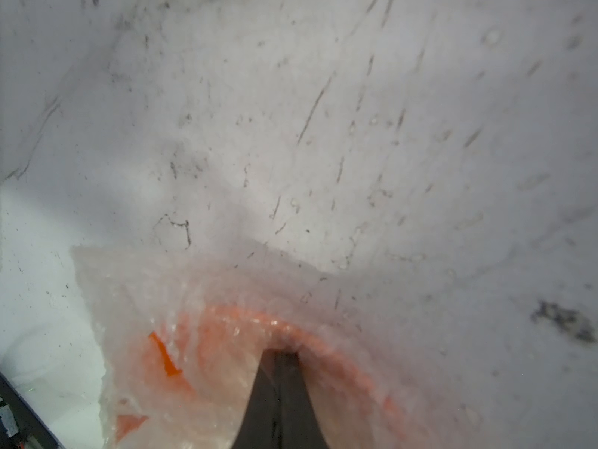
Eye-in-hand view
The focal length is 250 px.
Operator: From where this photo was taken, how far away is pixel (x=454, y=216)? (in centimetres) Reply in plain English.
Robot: Relative to the camera, pixel (x=454, y=216) sits at a depth of 7.4 cm.
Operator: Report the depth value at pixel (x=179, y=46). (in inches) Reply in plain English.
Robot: Along the camera's viewing axis, pixel (x=179, y=46) is 3.7 in out.
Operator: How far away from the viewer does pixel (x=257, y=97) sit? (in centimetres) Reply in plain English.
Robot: Seen from the camera, pixel (x=257, y=97) lies at a depth of 8.7 cm.
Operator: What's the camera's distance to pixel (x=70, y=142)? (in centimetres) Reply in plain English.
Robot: Along the camera's viewing axis, pixel (x=70, y=142) is 13.5 cm out.
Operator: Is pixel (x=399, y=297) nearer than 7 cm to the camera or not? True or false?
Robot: False
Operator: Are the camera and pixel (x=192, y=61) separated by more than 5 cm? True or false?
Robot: True
